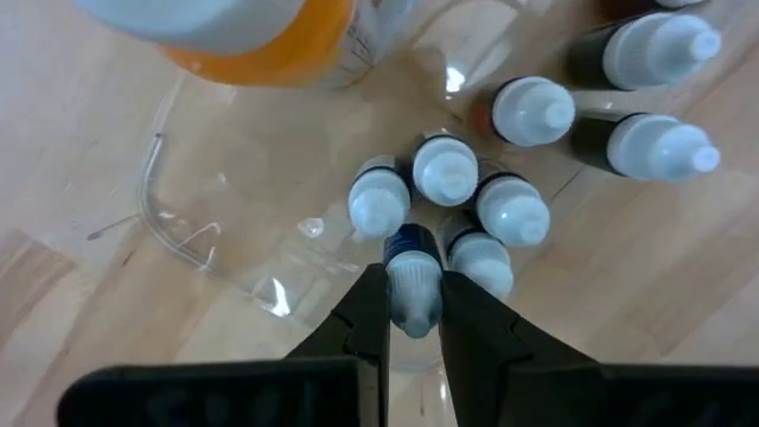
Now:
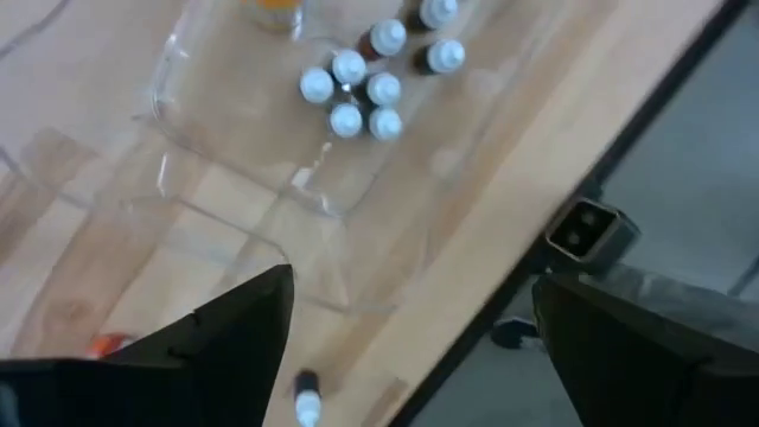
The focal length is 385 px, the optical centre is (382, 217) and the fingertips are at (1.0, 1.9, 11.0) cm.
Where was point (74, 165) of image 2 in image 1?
[43, 287]
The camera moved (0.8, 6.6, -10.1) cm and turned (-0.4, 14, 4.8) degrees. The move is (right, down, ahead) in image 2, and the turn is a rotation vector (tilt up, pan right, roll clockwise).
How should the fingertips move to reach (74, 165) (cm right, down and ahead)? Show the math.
Same point in image 1: (43, 287)
Lens distortion: small
Corrected for the turn = (43, 287) rotated by (0.4, -14, -4.8) degrees = (-164, 348)
Shift in x = -164 - 74 = -238 px
Pixels from centre = -164 - 382 = -546 px
Depth = (focal length * move right - pixels from centre * move ahead) / shift = (385 * 0.8 - (-546) * (-10.1)) / (-238) = (308 - 5514.6) / (-238) = -5206.6 / (-238) = 21.9 cm
Right of the camera ≈ -17.8 cm
Down from the camera ≈ -3.0 cm
From the fingertips = (right, down, depth) - fingertips = (-17.8, -3.0, 21.9) - (1.0, 1.9, 11.0) = (-18.8, -4.9, 10.9) cm
Between the fingers? no
